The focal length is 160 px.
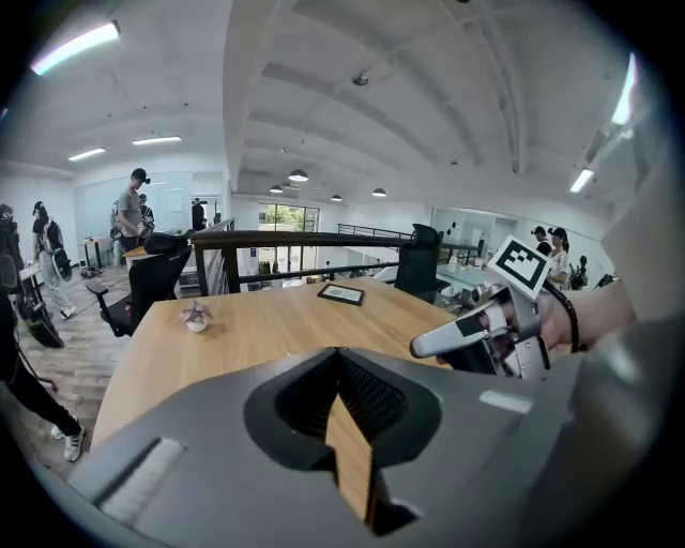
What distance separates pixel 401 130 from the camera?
3.230m

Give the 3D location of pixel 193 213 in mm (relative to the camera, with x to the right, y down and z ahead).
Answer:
(-4181, -1660, 3528)

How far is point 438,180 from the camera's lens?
15.310 ft

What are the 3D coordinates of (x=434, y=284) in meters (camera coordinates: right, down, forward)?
(0.768, 0.104, 1.197)

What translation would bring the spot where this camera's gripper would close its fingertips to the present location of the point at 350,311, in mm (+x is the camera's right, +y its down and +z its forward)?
(37, 111, 528)

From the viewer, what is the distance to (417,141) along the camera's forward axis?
3.594 m

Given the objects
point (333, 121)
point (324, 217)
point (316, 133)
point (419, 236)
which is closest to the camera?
point (419, 236)

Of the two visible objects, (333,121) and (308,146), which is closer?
(333,121)

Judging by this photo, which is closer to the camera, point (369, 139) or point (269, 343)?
point (269, 343)

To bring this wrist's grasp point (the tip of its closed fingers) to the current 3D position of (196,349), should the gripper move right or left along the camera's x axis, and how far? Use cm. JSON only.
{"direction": "left", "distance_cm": 39.1}

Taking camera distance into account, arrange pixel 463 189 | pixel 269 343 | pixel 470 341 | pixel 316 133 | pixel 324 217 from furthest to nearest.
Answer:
pixel 324 217 → pixel 463 189 → pixel 316 133 → pixel 269 343 → pixel 470 341

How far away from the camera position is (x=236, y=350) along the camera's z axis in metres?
0.361

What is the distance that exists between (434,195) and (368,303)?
19.795ft

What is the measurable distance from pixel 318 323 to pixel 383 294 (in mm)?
428

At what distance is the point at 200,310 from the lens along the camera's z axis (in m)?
0.379

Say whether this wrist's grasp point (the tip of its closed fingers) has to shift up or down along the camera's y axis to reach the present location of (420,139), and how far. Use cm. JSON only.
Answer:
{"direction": "up", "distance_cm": 373.4}

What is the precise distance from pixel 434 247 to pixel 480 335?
1224 millimetres

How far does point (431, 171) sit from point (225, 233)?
21.328 feet

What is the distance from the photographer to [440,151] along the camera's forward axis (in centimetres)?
376.2

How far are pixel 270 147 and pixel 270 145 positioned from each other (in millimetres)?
117

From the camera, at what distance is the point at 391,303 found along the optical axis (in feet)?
2.451

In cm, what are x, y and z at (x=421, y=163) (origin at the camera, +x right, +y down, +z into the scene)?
(297.7, -394.3, 484.9)

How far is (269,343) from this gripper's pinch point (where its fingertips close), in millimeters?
398

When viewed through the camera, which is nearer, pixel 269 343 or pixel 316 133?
pixel 269 343

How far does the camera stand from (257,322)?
1.604ft

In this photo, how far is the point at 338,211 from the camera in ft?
23.102

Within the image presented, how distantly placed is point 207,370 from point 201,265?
21.69 inches
